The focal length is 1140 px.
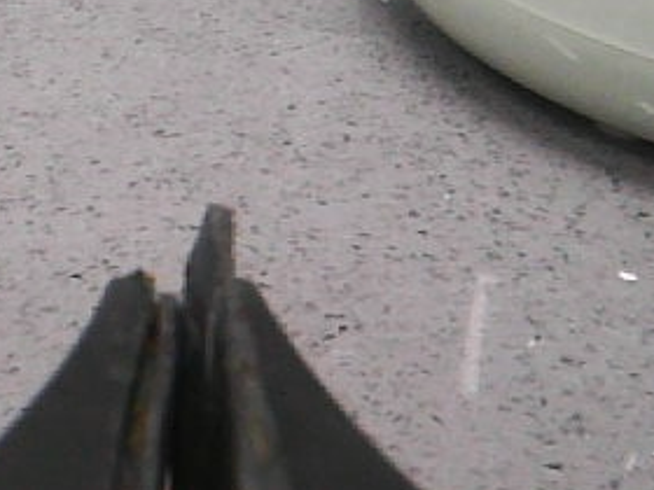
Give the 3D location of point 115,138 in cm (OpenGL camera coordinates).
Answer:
(-5.3, 2.6, -28.5)

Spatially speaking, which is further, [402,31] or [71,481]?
[402,31]

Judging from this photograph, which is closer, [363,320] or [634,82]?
[363,320]

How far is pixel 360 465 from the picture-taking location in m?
0.086

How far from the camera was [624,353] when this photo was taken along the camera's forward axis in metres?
0.245

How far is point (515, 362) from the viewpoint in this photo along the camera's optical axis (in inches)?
9.33

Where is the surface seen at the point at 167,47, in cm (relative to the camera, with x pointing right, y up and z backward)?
(-4.7, 5.8, -33.2)

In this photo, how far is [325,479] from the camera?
0.270 feet

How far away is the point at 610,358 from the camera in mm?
243

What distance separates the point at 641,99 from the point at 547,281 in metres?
0.059

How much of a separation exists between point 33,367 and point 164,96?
0.114 m

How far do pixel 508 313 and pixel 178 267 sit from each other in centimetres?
7.0

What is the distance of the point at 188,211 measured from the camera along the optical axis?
0.263 meters

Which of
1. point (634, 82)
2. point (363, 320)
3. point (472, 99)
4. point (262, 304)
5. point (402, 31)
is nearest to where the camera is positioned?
point (262, 304)

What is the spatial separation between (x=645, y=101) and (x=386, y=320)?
96 mm

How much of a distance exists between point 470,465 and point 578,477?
1.9cm

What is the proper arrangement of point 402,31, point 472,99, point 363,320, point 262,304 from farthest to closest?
point 402,31, point 472,99, point 363,320, point 262,304

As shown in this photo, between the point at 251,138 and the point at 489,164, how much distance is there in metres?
0.061

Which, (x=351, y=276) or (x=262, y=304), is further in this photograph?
(x=351, y=276)

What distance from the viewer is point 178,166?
278 millimetres

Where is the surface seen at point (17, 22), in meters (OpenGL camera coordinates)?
(-0.093, 0.066, -0.332)

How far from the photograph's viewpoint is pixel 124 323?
112 millimetres

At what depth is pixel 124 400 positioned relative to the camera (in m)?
0.094
